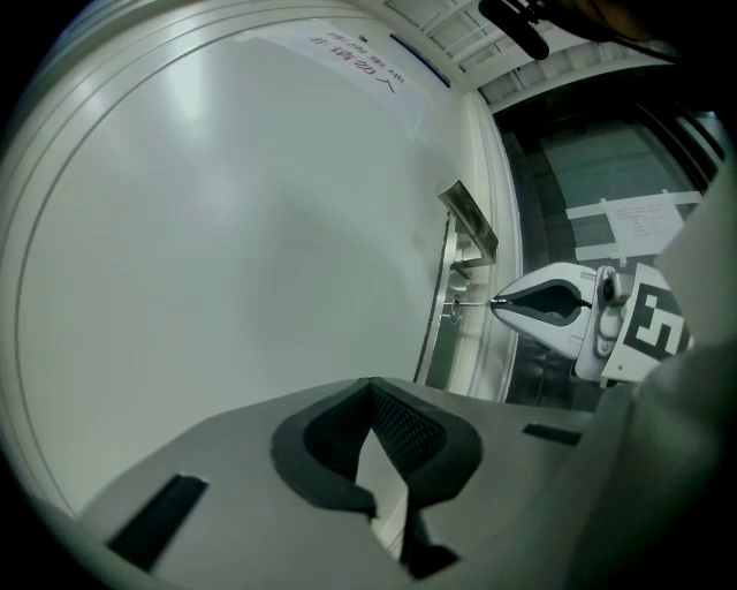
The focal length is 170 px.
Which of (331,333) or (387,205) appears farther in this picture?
(387,205)

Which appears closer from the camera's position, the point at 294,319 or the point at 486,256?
the point at 294,319

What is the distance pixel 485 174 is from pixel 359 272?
411mm

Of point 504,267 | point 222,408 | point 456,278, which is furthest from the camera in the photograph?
point 504,267

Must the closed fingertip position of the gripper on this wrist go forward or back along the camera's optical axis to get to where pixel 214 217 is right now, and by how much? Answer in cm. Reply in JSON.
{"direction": "back", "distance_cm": 1.8}

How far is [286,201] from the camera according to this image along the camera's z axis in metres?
0.120

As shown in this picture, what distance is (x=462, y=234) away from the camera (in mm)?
223

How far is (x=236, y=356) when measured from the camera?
10.0 cm

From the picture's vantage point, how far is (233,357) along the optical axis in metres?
0.098

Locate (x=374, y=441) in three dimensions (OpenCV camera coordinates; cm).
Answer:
(0.6, 16.1, 15.5)

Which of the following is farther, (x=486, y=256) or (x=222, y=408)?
(x=486, y=256)

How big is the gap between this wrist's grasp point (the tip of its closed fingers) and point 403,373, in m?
0.087

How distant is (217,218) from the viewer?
9.3 centimetres

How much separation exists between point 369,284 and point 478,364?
0.687 feet

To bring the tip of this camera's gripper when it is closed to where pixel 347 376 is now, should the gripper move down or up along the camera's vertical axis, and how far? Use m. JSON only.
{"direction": "down", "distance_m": 0.020}

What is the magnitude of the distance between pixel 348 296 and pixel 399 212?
11.3 centimetres

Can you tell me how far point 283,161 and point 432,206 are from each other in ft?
0.624

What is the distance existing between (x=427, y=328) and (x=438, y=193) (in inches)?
5.90

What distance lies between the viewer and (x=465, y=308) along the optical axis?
23.9 centimetres

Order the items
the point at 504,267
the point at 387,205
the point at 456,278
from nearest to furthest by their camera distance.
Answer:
the point at 387,205, the point at 456,278, the point at 504,267

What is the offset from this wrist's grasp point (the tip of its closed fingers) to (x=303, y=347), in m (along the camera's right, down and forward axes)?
(-0.059, -0.012, 0.017)

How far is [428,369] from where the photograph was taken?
19.5 cm

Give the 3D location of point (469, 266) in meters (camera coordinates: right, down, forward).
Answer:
(0.140, -0.039, 0.223)

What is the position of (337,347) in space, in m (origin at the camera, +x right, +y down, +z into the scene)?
(-0.027, 0.045, 0.142)

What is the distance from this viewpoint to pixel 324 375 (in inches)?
5.28

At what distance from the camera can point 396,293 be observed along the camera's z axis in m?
0.179

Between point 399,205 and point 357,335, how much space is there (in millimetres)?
149
